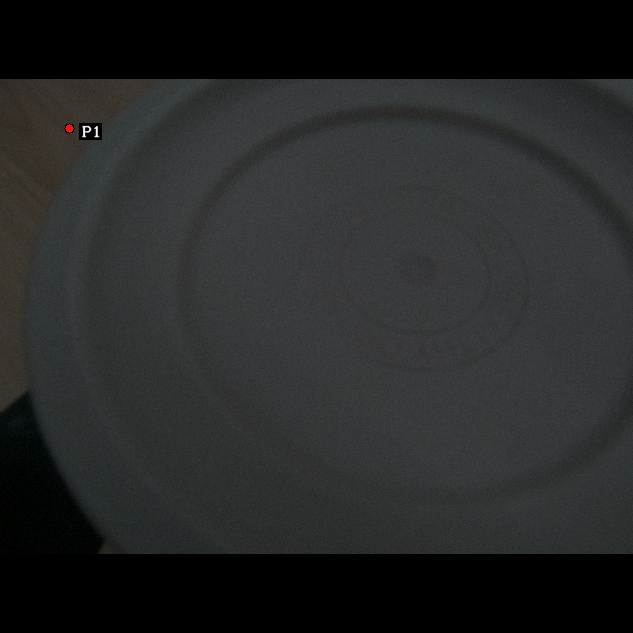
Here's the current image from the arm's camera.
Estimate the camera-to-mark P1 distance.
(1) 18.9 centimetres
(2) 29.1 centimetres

1

